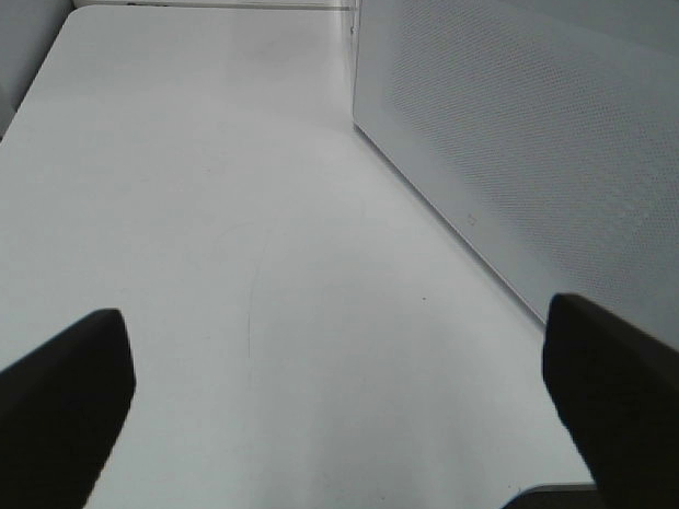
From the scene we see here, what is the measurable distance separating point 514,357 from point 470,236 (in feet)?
0.33

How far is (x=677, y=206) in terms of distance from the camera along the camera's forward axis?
0.891 feet

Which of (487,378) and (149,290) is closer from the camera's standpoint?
(487,378)

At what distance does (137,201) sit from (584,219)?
1.158 ft

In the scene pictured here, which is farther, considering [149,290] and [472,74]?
[149,290]

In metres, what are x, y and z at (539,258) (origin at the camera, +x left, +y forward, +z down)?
(-0.138, 0.376, 0.003)

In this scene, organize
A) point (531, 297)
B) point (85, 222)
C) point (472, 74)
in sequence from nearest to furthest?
1. point (472, 74)
2. point (531, 297)
3. point (85, 222)

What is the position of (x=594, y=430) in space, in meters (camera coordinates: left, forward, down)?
(-0.049, 0.107, 0.034)

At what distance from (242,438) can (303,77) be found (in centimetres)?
39.5

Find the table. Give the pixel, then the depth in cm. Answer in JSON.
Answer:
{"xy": [209, 209], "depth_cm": 46.6}

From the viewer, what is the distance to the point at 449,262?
0.44 m

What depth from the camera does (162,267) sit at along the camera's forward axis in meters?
0.43

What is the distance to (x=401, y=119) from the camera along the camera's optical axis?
46.0 cm

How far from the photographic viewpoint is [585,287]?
0.35m

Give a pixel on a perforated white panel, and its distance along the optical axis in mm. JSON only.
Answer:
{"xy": [539, 131], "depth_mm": 331}

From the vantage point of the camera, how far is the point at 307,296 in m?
0.41

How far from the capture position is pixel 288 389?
0.37m

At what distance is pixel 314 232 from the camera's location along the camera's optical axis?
0.45m

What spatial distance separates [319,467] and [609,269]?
0.21m
